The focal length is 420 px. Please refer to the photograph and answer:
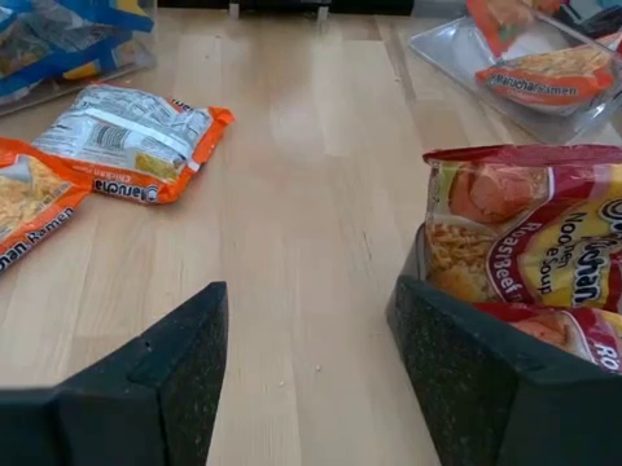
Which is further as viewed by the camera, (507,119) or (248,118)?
(507,119)

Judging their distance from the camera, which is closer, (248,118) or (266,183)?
(266,183)

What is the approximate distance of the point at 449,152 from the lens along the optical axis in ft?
0.72

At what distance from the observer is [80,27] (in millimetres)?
347

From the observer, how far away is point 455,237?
23.2 centimetres

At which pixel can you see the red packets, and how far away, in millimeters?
[543,246], 236 millimeters

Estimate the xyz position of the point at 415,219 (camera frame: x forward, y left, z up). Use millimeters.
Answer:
(356, -84, 11)

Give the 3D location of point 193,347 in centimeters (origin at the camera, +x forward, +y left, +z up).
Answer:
(7.1, 2.0, -2.0)

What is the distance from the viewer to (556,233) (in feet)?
0.75

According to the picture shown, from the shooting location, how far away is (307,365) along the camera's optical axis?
273mm

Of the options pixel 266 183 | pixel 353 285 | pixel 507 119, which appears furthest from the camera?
pixel 507 119

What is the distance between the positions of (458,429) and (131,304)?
9.75 inches

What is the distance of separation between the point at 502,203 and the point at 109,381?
19.6 centimetres

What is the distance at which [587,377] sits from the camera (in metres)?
0.07

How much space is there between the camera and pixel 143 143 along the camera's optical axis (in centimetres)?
31.4

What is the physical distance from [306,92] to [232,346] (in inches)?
10.79

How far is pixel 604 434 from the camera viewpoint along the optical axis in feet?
0.17

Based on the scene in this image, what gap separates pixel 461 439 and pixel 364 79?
430 mm
